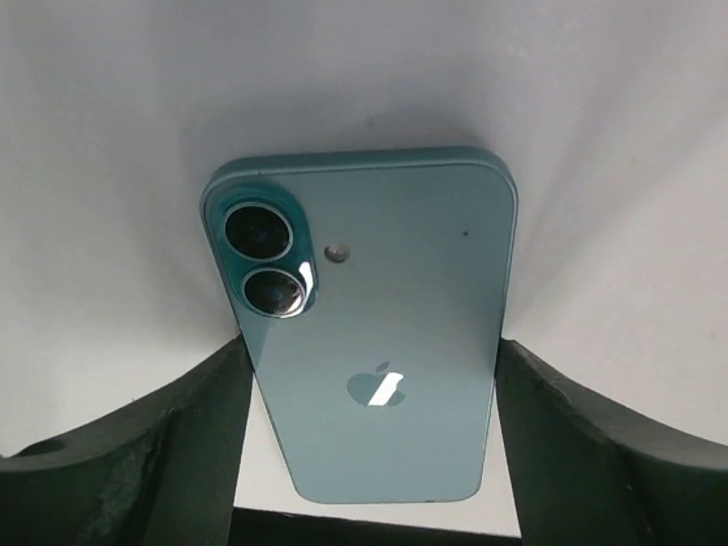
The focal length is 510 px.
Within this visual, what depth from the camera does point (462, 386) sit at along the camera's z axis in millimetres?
155

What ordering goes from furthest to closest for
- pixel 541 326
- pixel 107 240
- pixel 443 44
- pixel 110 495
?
pixel 541 326 → pixel 107 240 → pixel 443 44 → pixel 110 495

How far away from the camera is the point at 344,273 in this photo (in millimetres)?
126

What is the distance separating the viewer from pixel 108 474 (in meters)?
0.069

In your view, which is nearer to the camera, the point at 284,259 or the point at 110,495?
the point at 110,495

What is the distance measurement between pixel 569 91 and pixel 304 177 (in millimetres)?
61

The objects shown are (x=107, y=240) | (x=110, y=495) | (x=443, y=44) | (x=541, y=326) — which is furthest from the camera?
(x=541, y=326)

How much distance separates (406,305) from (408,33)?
6.4 cm

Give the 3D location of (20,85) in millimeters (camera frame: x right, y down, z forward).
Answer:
(-69, -37, 104)

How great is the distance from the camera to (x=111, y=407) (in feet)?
0.549

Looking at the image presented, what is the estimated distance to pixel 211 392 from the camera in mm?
111

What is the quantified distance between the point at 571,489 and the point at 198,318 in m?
0.105

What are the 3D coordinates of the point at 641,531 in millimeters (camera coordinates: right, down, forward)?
(37, 34, 64)

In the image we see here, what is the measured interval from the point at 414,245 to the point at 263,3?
0.194 feet

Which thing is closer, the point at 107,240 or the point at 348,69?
the point at 348,69

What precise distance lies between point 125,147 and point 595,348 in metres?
0.148

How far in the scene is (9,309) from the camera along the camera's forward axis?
0.457 feet

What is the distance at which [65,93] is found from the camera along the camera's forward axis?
10.6cm

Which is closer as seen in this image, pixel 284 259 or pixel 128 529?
pixel 128 529

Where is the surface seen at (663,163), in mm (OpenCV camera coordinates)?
(74, -27, 123)

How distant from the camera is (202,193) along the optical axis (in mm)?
121

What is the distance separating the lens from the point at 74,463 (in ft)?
0.213

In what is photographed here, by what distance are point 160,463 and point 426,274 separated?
7.2 cm
